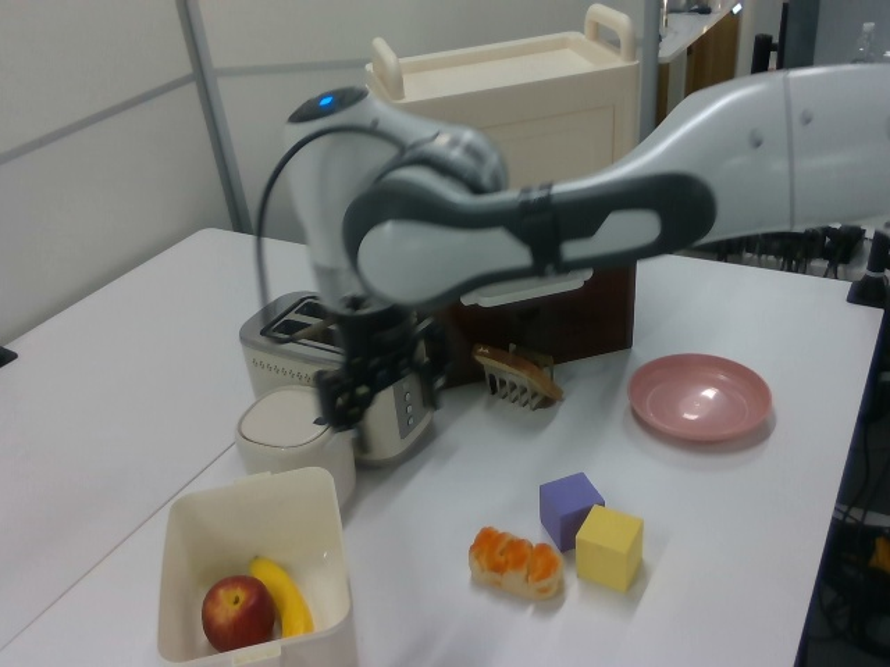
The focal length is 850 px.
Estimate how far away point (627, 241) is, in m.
0.57
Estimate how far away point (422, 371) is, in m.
0.84
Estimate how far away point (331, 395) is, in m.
0.79
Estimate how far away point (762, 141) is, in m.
0.55
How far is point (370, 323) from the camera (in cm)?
75.5
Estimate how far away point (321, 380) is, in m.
0.79
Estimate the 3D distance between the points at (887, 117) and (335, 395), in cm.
49.7
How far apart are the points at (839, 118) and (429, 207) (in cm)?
27.0
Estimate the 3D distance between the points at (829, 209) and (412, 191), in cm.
28.1
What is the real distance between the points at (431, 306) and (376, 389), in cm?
20.8
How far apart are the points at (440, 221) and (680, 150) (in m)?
0.17
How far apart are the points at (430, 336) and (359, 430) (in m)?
0.12
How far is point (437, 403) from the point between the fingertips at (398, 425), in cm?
4.7
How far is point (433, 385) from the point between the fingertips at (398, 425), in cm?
5.6
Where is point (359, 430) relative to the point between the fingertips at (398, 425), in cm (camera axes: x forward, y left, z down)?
-4.8, 3.5, -0.1
